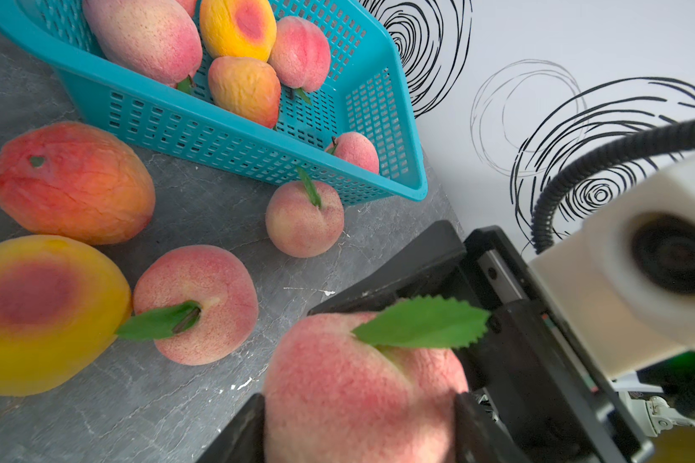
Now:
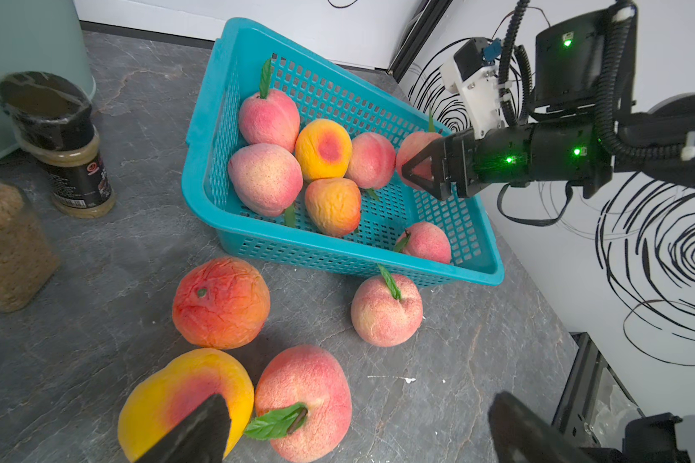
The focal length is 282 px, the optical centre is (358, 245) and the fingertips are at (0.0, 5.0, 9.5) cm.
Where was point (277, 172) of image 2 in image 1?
[158, 23]
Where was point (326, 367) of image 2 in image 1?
[224, 264]
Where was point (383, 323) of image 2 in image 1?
[298, 229]
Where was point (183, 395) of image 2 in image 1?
[5, 283]
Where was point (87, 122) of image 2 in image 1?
out of view
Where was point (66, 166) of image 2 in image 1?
out of view
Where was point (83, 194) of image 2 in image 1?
out of view
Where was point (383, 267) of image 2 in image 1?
[301, 168]
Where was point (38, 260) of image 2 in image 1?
out of view
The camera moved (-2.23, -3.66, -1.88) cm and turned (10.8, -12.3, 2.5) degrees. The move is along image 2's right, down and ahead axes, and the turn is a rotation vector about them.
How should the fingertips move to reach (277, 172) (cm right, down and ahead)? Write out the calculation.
Same point in image 1: (158, 23)
Lens distortion: small, but non-square pixels can throw off triangulation
Estimated depth ≈ 28.1 cm
Right of the camera ≈ -8.1 cm
Down from the camera ≈ -6.8 cm
From the fingertips = (right, down, depth) - fingertips = (-8.1, -6.8, 28.1) - (0.0, 5.0, 9.5) = (-8.1, -11.8, 18.6) cm
Is that point where the fingertips would close? no
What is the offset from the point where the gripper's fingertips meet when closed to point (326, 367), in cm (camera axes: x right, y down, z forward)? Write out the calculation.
Same point in image 1: (224, 264)
Lens distortion: small, but non-square pixels can throw off triangulation
Estimated depth ≈ 22.2 cm
Right of the camera ≈ -2.5 cm
Down from the camera ≈ 9.0 cm
From the fingertips = (right, down, depth) - fingertips = (-2.5, 9.0, 22.2) - (0.0, 5.0, 9.5) = (-2.5, 4.0, 12.7) cm
Is that point where the fingertips would close? no
